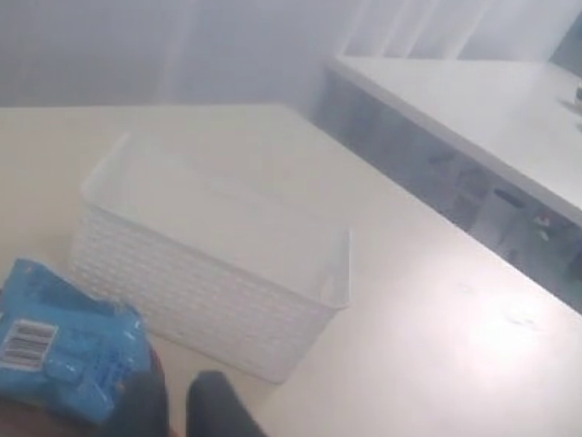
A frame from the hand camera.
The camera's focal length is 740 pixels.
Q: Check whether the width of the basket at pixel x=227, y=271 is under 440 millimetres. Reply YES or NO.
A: YES.
